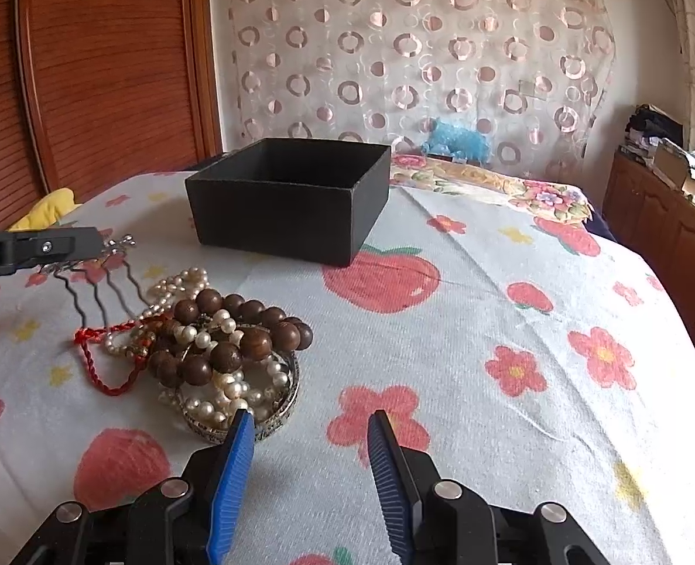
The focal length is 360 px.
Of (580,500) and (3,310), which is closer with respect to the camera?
(580,500)

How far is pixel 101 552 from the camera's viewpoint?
0.158 feet

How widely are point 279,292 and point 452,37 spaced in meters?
2.051

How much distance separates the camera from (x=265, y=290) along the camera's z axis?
0.223 meters

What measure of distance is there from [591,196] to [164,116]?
2230 millimetres

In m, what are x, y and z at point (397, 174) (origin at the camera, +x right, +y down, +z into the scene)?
(0.185, -0.397, 1.273)

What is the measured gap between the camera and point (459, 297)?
0.729ft

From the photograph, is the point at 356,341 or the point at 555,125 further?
the point at 555,125

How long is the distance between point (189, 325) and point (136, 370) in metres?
0.040

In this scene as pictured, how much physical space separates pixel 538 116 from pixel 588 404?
206.1 cm

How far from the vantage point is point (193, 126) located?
1.241 metres

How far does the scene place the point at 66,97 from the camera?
0.656 meters

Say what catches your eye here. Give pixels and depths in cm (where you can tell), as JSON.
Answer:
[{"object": "round silver bangle", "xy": [281, 405]}, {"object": "brown bead bracelet", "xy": [225, 341]}, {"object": "pearl string", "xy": [178, 287]}, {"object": "comb", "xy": [99, 299], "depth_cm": 21.3}, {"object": "cover", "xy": [488, 405], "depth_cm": 15.5}, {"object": "red cord", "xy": [101, 358]}]

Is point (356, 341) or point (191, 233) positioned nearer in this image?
point (356, 341)

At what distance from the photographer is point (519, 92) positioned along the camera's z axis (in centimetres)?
164.8

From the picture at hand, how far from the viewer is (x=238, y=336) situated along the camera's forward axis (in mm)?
154

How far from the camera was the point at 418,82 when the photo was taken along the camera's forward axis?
5.921 ft

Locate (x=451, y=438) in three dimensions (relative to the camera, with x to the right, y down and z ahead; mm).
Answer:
(46, 65, 140)
